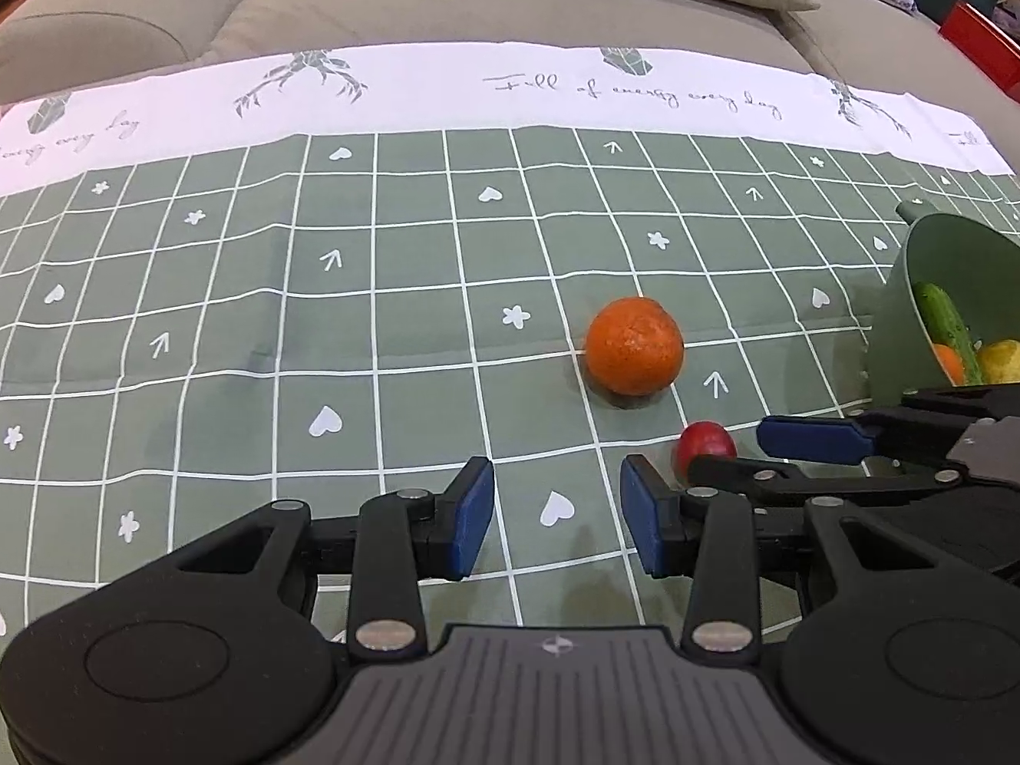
### Is the orange at (635, 347) too wide to be grasped by fingers that can open only to 20 mm? (Y/N)
Y

### Which direction, right or left, gets the orange at (635, 347) over to the red box at (1007, 59)?
right

### Which way in the image, up or down, should the robot move the orange at (635, 347) to put it at the red box at (1007, 59)?
up

